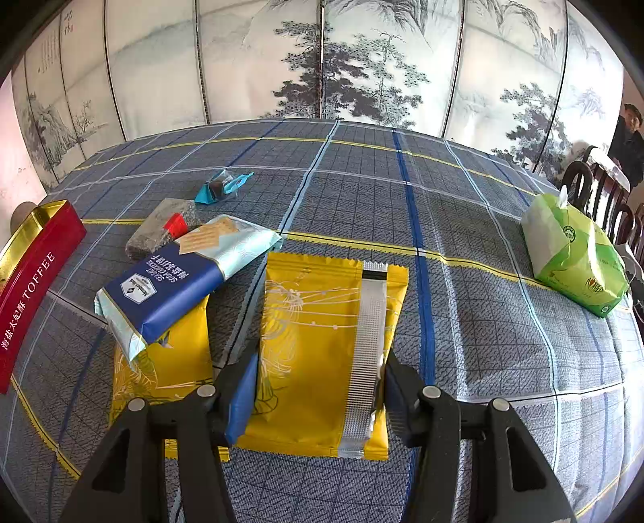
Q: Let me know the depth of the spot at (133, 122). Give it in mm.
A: Depth: 754 mm.
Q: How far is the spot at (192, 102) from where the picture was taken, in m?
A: 0.747 m.
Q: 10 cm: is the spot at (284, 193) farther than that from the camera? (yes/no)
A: Yes
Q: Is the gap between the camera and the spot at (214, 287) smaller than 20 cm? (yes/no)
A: Yes
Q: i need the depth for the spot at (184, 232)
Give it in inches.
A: The camera is 6.5 in from the spot at (184, 232).
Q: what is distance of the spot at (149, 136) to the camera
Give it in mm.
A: 437 mm, roughly.
